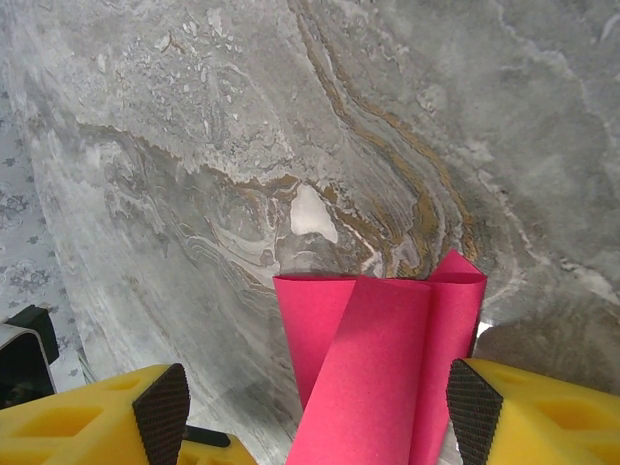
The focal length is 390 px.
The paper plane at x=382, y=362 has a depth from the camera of 0.102 m.
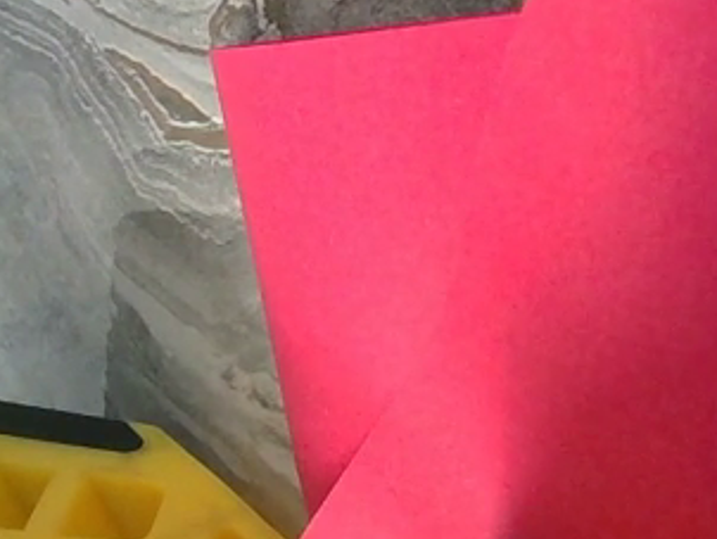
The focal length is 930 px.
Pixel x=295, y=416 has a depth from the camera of 0.115 m.
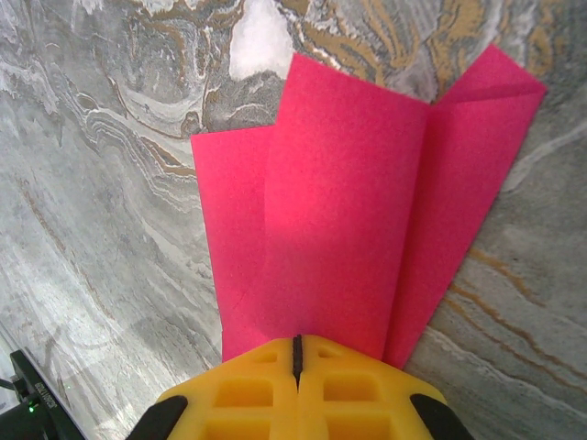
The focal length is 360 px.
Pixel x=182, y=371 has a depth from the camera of 0.148 m.
